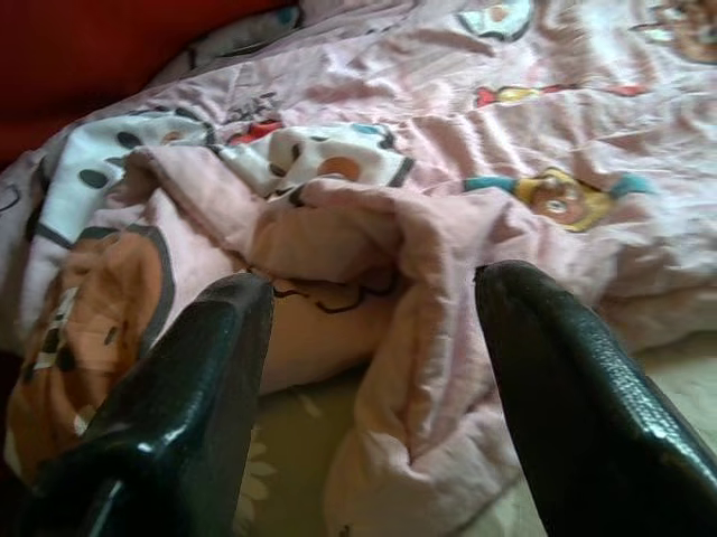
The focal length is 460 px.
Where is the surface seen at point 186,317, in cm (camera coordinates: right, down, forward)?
(-2.7, 0.8, 7.3)

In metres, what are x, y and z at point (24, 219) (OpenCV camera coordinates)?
(-0.303, -0.043, 0.411)

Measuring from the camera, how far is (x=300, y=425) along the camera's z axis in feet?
0.896

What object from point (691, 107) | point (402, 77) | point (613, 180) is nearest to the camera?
point (613, 180)

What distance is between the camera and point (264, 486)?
0.266 m

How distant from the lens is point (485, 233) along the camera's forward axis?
9.61 inches

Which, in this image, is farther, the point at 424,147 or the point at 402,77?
the point at 402,77

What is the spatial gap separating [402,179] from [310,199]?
92mm

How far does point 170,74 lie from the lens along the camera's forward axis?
0.625 meters

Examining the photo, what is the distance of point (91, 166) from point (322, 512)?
35.2 cm

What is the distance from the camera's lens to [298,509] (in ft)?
0.836

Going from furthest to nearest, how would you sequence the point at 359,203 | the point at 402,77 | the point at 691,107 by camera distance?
1. the point at 402,77
2. the point at 691,107
3. the point at 359,203

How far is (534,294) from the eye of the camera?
78 mm

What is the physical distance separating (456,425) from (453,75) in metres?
0.455

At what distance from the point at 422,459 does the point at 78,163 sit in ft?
1.262

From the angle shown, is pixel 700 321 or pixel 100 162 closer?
pixel 700 321

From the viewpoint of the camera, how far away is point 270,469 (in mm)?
269

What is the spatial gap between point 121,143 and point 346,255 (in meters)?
0.302

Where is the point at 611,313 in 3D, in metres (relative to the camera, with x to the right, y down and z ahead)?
(0.160, 0.029, 0.274)

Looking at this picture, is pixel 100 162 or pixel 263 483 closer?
pixel 263 483

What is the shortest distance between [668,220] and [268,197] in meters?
0.282

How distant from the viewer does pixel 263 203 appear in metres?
0.353

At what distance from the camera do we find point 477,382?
23.0 centimetres
